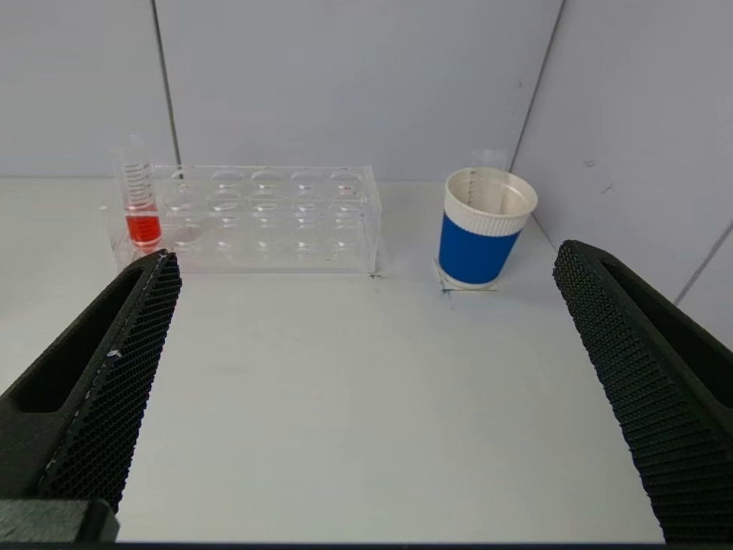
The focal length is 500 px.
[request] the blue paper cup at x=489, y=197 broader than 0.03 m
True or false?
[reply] True
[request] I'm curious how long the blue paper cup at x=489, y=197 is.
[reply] 0.108 m
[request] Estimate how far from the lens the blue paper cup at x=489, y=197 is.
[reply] 0.446 m
